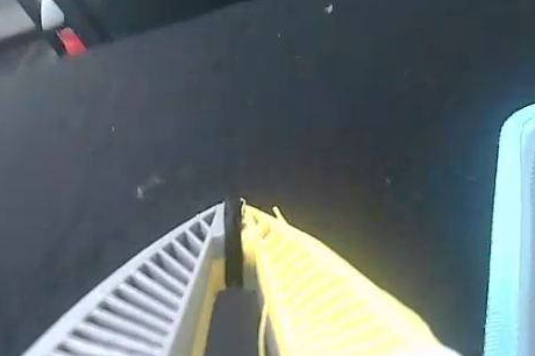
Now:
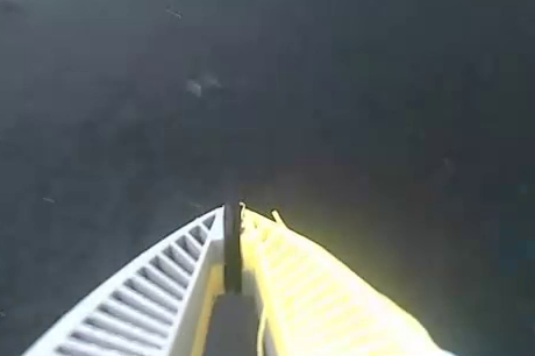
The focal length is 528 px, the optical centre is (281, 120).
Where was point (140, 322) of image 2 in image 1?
on the gripper
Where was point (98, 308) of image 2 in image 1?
on the gripper
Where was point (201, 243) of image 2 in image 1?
on the gripper
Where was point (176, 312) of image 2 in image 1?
on the gripper
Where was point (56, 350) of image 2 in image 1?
on the gripper
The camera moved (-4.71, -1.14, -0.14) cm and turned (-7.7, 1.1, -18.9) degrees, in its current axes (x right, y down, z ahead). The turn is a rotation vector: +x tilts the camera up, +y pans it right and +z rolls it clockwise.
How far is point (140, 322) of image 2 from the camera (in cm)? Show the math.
Match in image 1: it moves with the camera, so can't triangulate
Depth by eye ~ 9.0 cm
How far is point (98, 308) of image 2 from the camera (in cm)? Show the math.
Match in image 1: it moves with the camera, so can't triangulate
Depth by eye ~ 9.3 cm
